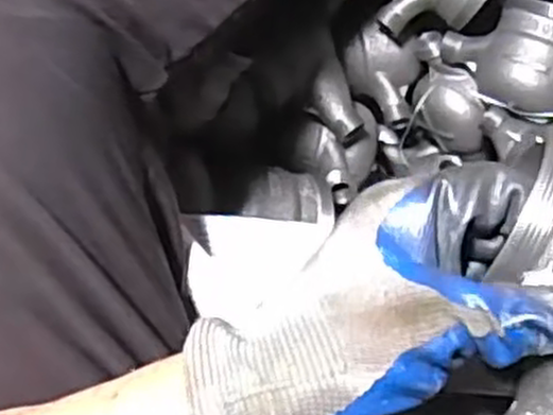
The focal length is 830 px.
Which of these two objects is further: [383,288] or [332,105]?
[332,105]

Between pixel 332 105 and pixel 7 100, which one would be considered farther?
pixel 332 105

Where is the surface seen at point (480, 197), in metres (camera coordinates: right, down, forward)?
(0.068, -0.003, 0.272)

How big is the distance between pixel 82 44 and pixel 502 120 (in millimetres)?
397

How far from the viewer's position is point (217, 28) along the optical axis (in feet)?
1.350

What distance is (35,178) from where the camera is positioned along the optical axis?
29.8 cm

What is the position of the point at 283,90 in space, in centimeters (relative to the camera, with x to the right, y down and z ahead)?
(0.7, -8.6, 61.8)

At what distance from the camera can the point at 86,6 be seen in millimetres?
330

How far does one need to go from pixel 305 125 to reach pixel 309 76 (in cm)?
4.5

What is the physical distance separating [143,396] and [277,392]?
0.046 m

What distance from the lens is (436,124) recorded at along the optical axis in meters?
0.703

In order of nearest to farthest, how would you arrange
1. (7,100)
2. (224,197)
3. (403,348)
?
(403,348) → (7,100) → (224,197)

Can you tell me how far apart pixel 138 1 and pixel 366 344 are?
0.186m

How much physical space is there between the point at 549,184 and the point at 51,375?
0.185 m

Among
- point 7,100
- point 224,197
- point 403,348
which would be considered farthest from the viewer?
point 224,197

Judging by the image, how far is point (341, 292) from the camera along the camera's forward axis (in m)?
0.260

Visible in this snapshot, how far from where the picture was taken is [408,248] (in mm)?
273

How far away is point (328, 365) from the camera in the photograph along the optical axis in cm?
25.6

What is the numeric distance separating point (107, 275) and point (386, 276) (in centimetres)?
11.1

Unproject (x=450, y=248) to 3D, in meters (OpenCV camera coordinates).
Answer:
(0.058, 0.014, 0.273)

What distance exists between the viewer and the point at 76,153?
0.316 meters

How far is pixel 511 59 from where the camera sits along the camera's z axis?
0.614 metres
